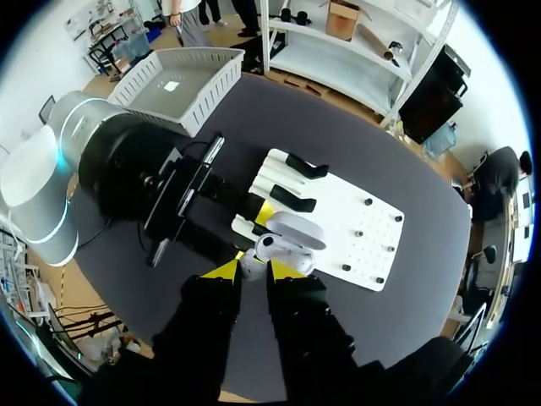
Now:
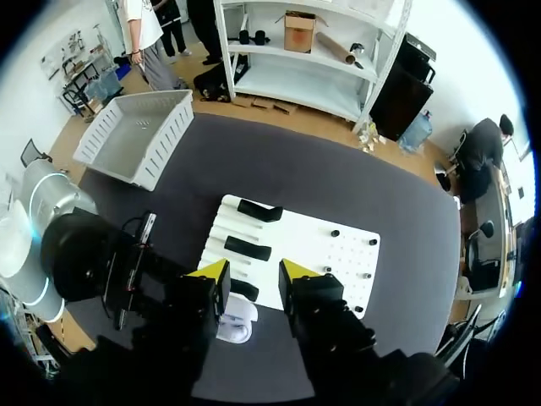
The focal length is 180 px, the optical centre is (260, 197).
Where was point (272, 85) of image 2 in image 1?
[307, 65]
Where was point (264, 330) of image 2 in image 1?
hidden
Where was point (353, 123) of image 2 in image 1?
[382, 117]
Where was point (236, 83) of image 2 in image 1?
[271, 58]
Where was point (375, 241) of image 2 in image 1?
[400, 218]
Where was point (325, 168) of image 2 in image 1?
[363, 143]
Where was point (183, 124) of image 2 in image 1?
[231, 81]
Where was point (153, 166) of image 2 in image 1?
[199, 112]
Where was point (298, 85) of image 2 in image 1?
[333, 70]
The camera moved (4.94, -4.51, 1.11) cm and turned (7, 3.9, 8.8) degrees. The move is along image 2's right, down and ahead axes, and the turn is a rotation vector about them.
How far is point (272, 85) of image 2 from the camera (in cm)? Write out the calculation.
In image 1: (307, 65)
Lens distortion: too large to triangulate
Estimated depth ~ 132.6 cm
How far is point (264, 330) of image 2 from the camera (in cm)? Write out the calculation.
In image 1: hidden, so can't triangulate
Estimated depth ~ 22.6 cm
